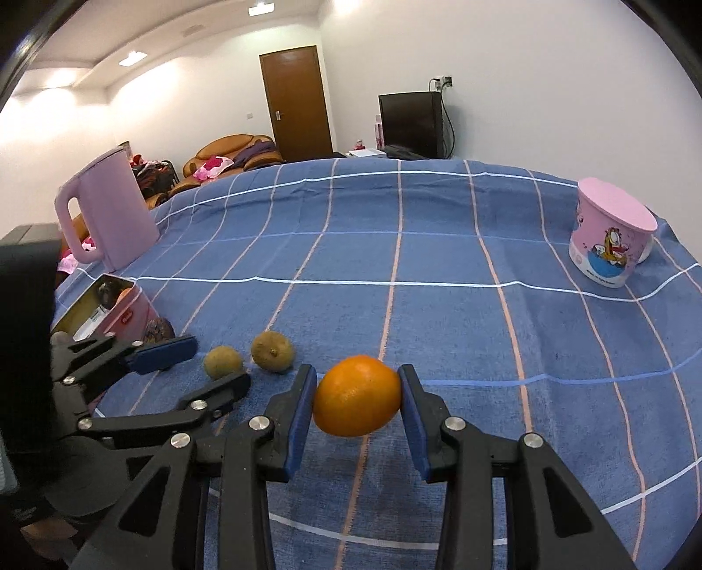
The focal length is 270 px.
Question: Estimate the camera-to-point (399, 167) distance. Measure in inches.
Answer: Around 12.1 in

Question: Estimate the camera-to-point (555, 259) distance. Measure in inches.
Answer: Around 8.8 in

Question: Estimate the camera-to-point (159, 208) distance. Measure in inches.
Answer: Around 17.6 in

